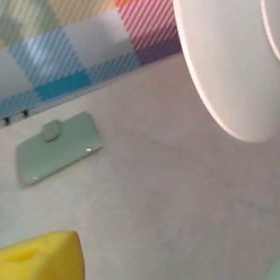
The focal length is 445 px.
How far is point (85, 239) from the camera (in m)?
0.480
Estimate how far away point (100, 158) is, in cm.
56.3
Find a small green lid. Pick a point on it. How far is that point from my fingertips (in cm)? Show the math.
Where the fingertips would meet: at (215, 254), depth ≈ 9.3 cm
Small green lid: at (61, 146), depth ≈ 57.6 cm
Ahead = object depth - fingertip depth = 57.6 - 9.3 = 48.3 cm
Right of the fingertips ≈ -19.2 cm
Down from the fingertips ≈ 4.1 cm
Straight-line distance = √(ahead² + right² + down²) = √(48.3² + (-19.2)² + 4.1²) = 52.1 cm
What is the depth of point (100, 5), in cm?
66.3
